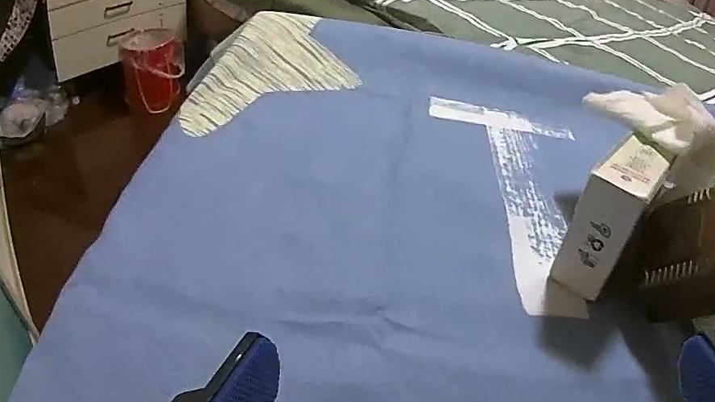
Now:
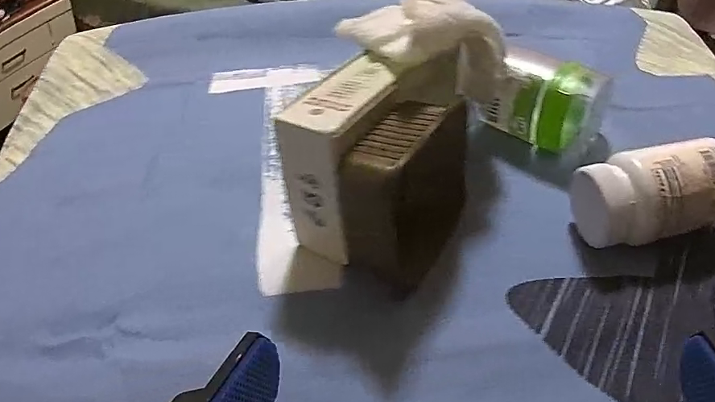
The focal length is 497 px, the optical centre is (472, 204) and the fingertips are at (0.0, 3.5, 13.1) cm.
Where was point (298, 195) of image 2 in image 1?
[582, 237]
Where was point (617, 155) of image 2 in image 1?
out of view
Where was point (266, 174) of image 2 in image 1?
[509, 208]
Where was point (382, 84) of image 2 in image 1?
[663, 167]
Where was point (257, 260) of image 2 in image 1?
[515, 282]
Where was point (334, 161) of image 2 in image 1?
[636, 221]
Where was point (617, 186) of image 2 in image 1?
out of view
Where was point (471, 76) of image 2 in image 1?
[701, 172]
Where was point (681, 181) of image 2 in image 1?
out of view
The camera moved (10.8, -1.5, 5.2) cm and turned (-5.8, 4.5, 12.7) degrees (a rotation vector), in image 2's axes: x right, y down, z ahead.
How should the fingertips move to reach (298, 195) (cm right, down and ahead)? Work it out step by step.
In image 1: (582, 237)
Lens distortion: small
With the camera's turn undone = (582, 237) rotated by (5.8, -4.5, -12.7) degrees = (541, 167)
Parallax in x = 541 - 298 = 243 px
Pixels from centre = 541 - 472 = 69 px
Depth = (focal length * move right - pixels from centre * move ahead) / parallax = (497 * 10.8 - 69 * 5.2) / 243 = (5367.6 - 358.8) / 243 = 5008.8 / 243 = 20.6 cm
Right of the camera ~ -7.5 cm
Down from the camera ~ -0.4 cm
Offset = (right, down, depth) - fingertips = (-7.5, -0.4, 20.6) - (0.0, 3.5, 13.1) = (-7.5, -3.9, 7.5) cm
Between the fingers? no
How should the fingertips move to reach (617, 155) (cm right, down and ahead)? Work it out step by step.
In image 1: out of view, so can't triangulate
Depth by eye ~ 23.0 cm
Right of the camera ~ 7.0 cm
Down from the camera ~ -2.3 cm
Offset = (right, down, depth) - fingertips = (7.0, -2.3, 23.0) - (0.0, 3.5, 13.1) = (7.0, -5.8, 9.9) cm
Between the fingers? no
